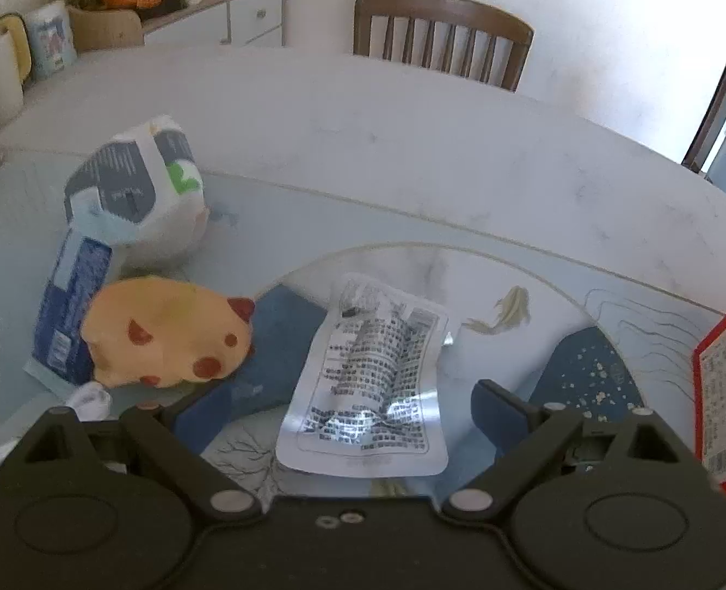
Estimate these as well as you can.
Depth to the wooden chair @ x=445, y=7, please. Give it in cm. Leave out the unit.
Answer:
77.7
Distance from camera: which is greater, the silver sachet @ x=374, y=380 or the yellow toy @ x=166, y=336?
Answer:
silver sachet
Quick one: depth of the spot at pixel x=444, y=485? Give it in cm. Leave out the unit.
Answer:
15.6
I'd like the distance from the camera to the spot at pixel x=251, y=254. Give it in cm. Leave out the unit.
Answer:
22.8
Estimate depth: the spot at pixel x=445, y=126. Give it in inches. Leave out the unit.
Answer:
13.7
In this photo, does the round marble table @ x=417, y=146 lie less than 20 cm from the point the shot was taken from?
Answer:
No.
